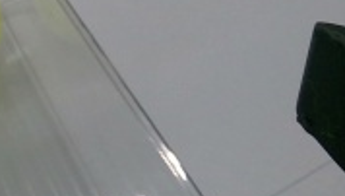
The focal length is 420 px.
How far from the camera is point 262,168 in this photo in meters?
0.244

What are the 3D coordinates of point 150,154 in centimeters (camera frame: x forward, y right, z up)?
(22.7, -1.3, -3.0)

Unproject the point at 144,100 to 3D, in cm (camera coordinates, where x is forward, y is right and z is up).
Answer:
(24.7, -1.7, -0.1)

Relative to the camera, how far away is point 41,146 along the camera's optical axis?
20.9 cm

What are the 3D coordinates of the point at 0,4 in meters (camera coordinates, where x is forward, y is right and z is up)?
(0.256, -0.110, 0.060)

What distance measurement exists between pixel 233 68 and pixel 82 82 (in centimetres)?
10.1

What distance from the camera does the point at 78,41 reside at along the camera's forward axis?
0.843 feet

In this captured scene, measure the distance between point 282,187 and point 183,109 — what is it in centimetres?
6.7

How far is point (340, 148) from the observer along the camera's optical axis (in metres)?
0.093

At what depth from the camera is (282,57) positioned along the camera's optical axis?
30.3 cm

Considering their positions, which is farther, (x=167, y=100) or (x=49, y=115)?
(x=167, y=100)

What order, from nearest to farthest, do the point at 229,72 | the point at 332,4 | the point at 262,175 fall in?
the point at 262,175 < the point at 229,72 < the point at 332,4

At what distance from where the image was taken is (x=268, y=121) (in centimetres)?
26.6

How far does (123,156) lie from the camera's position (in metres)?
0.221

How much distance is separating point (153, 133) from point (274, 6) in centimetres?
15.9

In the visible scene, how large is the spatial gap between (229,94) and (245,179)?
56 millimetres

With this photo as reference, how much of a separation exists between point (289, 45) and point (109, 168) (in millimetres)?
167

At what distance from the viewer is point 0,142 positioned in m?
0.203

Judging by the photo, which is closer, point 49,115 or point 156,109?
point 49,115

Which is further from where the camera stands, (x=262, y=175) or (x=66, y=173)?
(x=262, y=175)

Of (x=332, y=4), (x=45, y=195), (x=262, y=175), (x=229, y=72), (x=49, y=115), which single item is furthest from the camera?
(x=332, y=4)

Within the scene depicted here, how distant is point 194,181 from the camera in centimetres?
22.6

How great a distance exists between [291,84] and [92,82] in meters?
0.132
